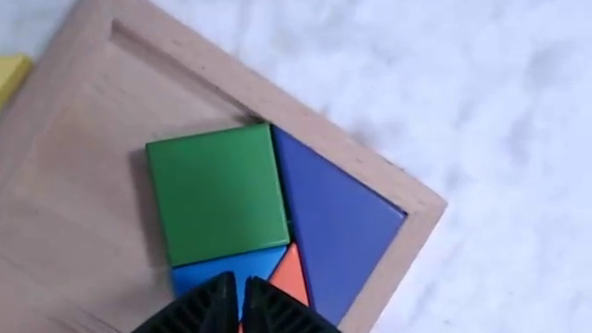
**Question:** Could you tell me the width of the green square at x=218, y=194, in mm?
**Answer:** ~35 millimetres.

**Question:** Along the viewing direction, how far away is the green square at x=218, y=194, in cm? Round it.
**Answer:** ~13 centimetres.

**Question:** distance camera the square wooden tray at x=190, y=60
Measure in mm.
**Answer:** ~134 millimetres.

